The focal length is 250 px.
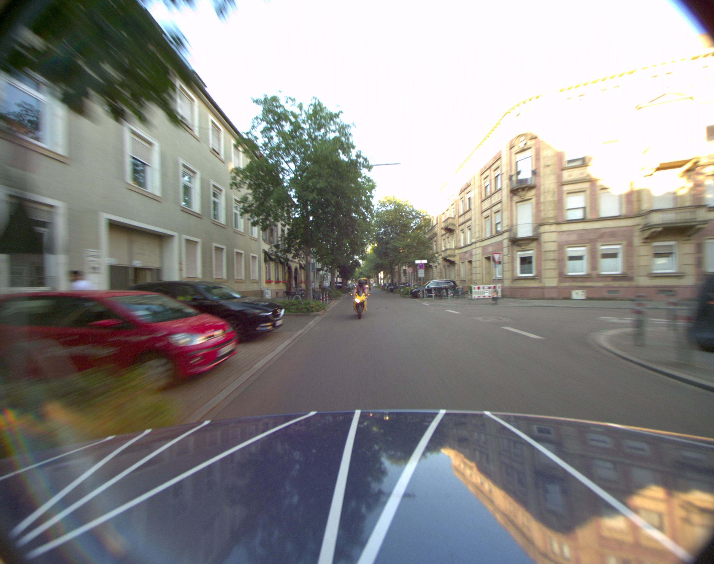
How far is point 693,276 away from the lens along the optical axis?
14.2 meters

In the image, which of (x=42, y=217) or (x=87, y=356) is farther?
(x=42, y=217)

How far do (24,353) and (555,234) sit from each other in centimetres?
2232

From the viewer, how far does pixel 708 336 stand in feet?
16.0

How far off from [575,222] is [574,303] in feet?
17.3

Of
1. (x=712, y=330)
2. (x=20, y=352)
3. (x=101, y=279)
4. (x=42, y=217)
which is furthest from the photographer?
(x=101, y=279)

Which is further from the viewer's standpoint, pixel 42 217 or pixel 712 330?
pixel 42 217

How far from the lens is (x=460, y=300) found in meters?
20.2

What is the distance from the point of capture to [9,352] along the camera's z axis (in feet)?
11.4

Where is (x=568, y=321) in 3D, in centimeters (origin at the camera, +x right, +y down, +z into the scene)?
(802, 141, 958)

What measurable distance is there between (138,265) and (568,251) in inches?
935

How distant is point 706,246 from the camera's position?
1411cm

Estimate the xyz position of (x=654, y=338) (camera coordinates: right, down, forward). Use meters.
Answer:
(7.99, 1.44, 6.78)

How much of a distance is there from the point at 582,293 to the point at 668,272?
426cm

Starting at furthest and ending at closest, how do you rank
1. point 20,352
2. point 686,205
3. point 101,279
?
point 686,205 → point 101,279 → point 20,352

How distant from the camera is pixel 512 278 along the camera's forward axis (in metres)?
18.5

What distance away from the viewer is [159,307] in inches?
188

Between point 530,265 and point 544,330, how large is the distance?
52.1 feet

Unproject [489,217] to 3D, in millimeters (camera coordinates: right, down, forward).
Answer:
(11453, -5832, 21893)

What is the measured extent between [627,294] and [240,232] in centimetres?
2532

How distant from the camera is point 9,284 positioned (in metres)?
6.22

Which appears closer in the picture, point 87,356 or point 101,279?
point 87,356

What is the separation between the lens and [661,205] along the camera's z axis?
14.7 meters
